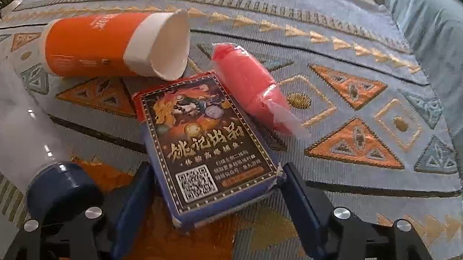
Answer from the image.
Query: Is the pink packet @ 253,87's pixel column index in the image higher than the cup @ 115,49's?
Result: yes
Query: If this photo were rotated 180 degrees, which side would the cup @ 115,49 be on, right or left?
Result: right
